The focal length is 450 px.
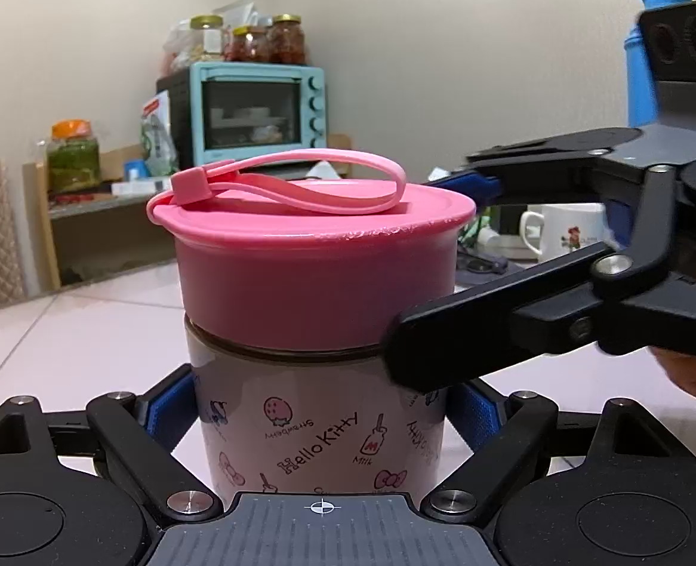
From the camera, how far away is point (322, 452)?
0.334 feet

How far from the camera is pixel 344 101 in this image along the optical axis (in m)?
1.235

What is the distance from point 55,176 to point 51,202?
18.5 cm

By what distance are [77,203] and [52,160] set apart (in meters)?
0.253

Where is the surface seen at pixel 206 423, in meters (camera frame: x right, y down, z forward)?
(-0.038, 0.038, 0.113)

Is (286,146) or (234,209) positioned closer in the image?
(234,209)

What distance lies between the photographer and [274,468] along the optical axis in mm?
103

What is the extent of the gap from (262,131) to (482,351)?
1.215 meters

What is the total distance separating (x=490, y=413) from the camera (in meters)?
0.100

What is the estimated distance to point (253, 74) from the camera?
3.535 feet

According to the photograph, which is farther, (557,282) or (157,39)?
(157,39)

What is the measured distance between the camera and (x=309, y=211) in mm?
107

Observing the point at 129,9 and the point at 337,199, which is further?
the point at 129,9

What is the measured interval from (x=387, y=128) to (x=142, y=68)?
73.2cm

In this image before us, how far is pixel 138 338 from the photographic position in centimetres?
35.2

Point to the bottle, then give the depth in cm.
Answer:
(320,443), 10.1 cm

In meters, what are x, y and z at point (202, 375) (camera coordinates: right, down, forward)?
(-0.036, 0.024, 0.108)

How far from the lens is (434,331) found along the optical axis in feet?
0.279
